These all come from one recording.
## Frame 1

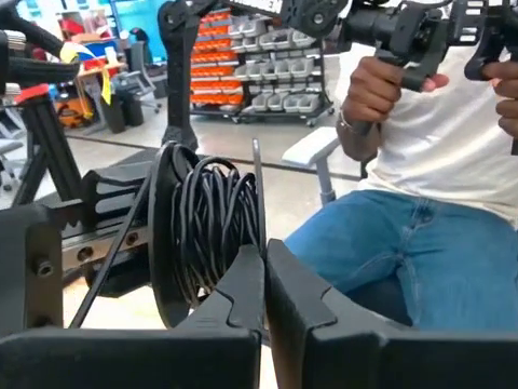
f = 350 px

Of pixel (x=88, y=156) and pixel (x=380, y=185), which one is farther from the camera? Pixel (x=88, y=156)
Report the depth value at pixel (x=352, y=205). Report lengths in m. Approximately 0.88 m
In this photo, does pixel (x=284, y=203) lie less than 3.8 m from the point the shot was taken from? Yes
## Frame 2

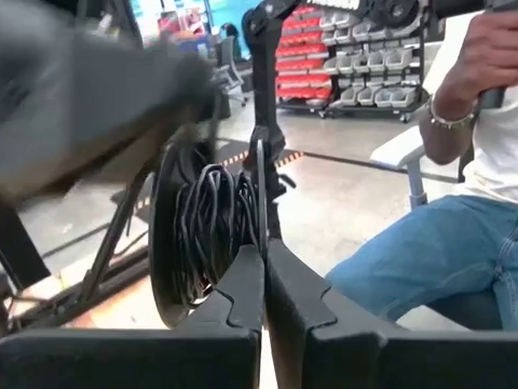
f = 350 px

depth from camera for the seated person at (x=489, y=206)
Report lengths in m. Approximately 0.82 m
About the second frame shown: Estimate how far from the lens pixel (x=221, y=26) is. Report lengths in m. Approximately 5.03 m
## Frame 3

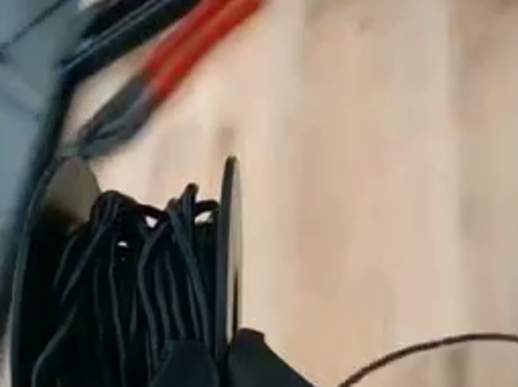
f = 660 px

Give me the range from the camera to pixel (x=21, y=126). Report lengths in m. Approximately 2.75 m
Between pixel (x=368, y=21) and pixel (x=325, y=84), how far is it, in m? Approximately 0.05 m
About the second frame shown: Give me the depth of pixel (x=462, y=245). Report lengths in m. Approximately 0.78 m
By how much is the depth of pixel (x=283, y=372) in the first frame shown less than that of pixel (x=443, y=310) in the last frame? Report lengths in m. 0.21 m
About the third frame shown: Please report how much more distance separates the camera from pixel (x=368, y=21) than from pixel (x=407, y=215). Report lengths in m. Approximately 0.09 m
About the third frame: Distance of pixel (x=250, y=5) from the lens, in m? Approximately 0.51 m
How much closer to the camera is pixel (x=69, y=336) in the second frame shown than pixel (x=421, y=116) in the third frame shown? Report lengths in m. 0.32 m
